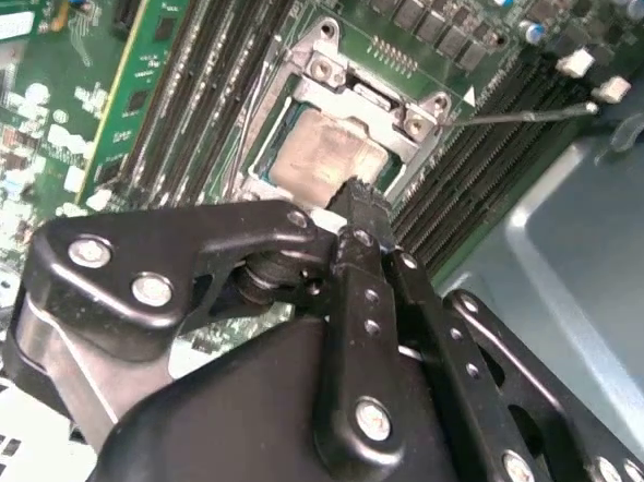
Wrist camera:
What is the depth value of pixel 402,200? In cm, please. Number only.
20.7
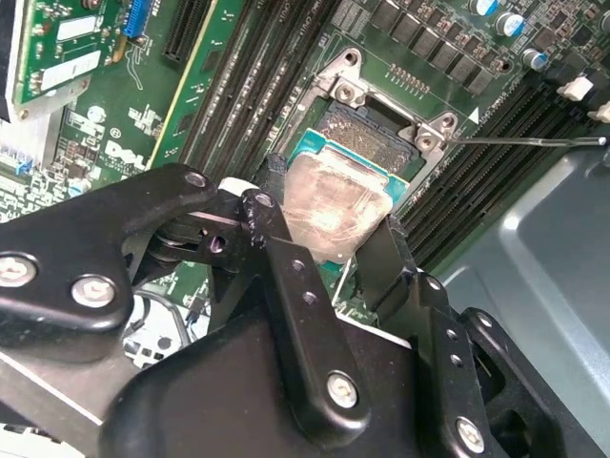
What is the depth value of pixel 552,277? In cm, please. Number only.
17.3
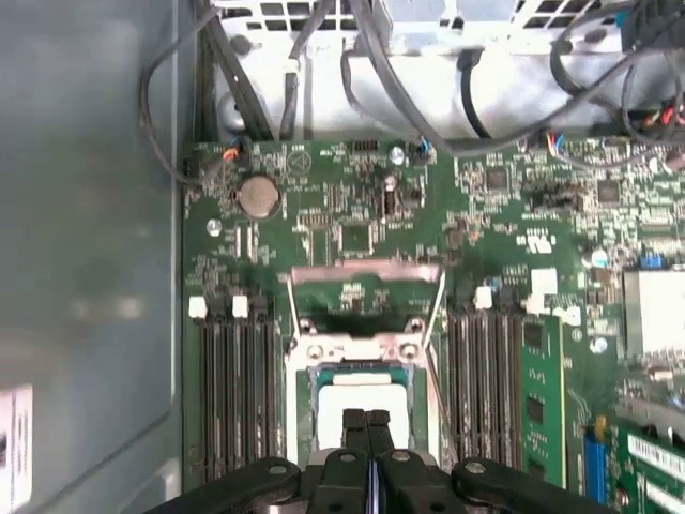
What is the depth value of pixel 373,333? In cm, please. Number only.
21.1
